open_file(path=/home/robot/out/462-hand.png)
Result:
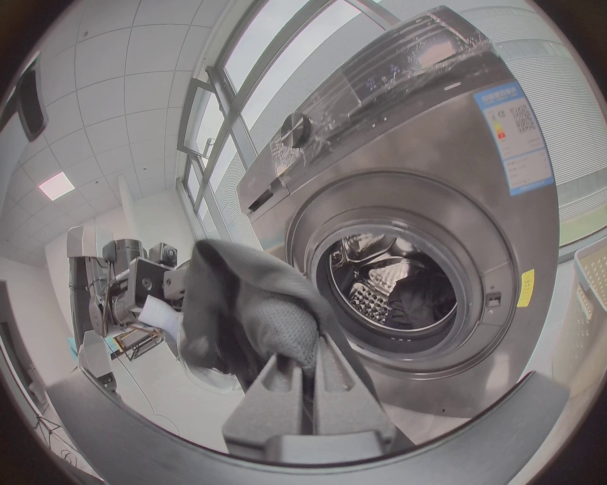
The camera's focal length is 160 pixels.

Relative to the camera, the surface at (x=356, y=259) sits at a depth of 63.6 centimetres.
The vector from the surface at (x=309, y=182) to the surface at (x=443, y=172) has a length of 19.5 centimetres.
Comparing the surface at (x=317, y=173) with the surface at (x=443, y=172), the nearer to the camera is the surface at (x=443, y=172).
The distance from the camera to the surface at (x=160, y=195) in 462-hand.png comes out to 320.6 centimetres.
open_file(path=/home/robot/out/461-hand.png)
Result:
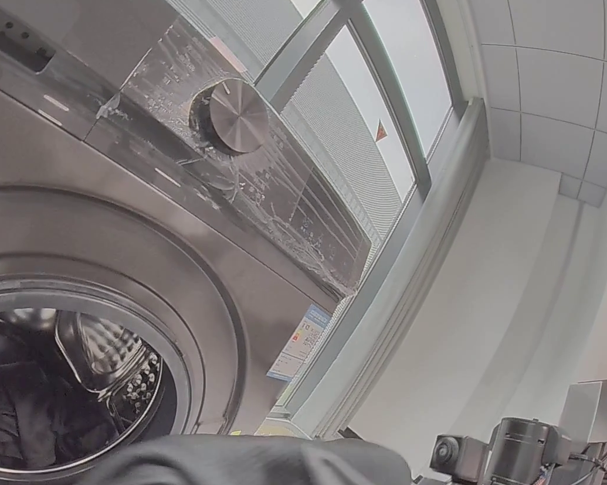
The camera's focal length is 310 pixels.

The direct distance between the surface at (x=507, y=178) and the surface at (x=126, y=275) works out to 324.1 centimetres.
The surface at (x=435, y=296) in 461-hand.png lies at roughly 248.1 centimetres from the camera.
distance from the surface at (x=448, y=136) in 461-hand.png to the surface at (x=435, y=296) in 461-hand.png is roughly 127.7 centimetres
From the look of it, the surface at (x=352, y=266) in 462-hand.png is 64.2 centimetres from the camera.
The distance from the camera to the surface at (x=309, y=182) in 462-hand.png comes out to 26.7 centimetres.
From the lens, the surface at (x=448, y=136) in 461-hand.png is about 233.9 centimetres away.
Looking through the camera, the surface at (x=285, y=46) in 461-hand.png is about 116.1 centimetres away.
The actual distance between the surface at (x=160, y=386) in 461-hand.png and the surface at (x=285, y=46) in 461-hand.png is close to 130.0 centimetres.
